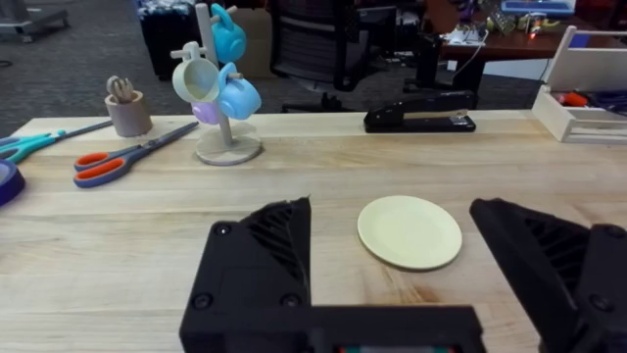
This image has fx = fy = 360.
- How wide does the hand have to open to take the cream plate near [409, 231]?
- 11.5 centimetres
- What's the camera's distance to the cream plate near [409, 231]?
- 40.7 centimetres
